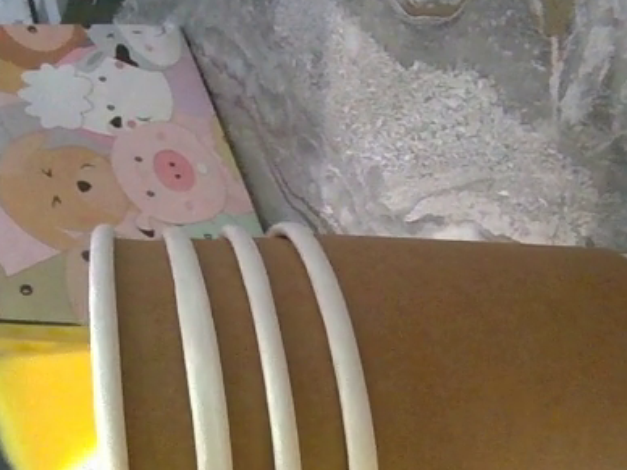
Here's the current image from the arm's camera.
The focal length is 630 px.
The direct distance between the spot at 280,115 and the brown wall near 495,391 works out to 9.1 inches.
In this image, the depth of the brown wall near 495,391 is roughly 4.3 inches.
Relative to the camera, the spot at 280,115 sits at a depth of 12.5 inches.
Depth-wise, of the spot at 159,260 and the spot at 493,168, the nearer is the spot at 159,260.
Comparing the spot at 456,388 with the spot at 7,427, the object at greater depth is the spot at 7,427.
Relative to the camera, the spot at 435,186 sits at a depth of 9.0 inches.
